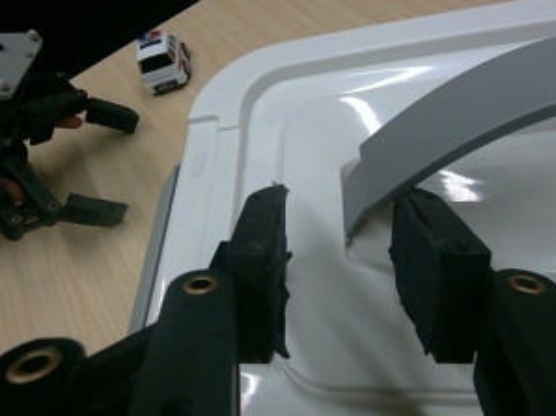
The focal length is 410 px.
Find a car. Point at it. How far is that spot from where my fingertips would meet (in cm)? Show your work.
Where the fingertips would meet: pixel (337, 215), depth: about 11.2 cm
Car: pixel (161, 49), depth: about 35.6 cm
Forward = object depth - fingertip depth = 35.6 - 11.2 = 24.4 cm
Right of the fingertips: about -13.5 cm
Down from the fingertips: about -13.2 cm
Straight-line distance = sqrt(forward^2 + right^2 + down^2) = sqrt(24.4^2 + (-13.5)^2 + (-13.2)^2) = 30.9 cm
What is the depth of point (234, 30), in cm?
41.7
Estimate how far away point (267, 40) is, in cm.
39.5
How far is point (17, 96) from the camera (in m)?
0.26
